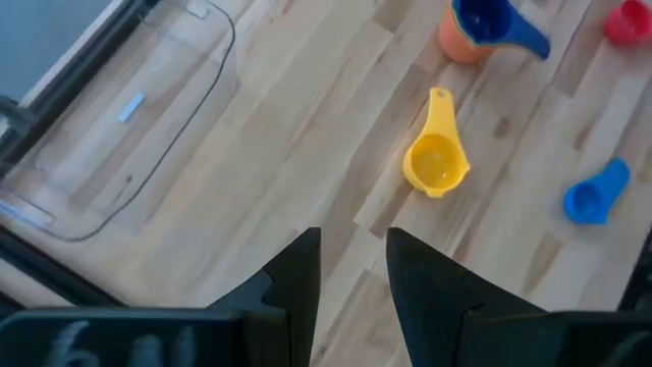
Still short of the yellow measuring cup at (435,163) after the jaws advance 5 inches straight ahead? yes
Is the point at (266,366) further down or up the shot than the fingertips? In the shot, the point at (266,366) appears further down.
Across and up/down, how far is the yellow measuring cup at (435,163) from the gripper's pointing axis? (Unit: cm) In the gripper frame, pointing the fingers straight at the yellow measuring cup at (435,163) calls for a shift of 12.7 centimetres to the right and 6.2 centimetres down.
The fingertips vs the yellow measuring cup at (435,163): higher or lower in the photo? The fingertips are lower in the photo.
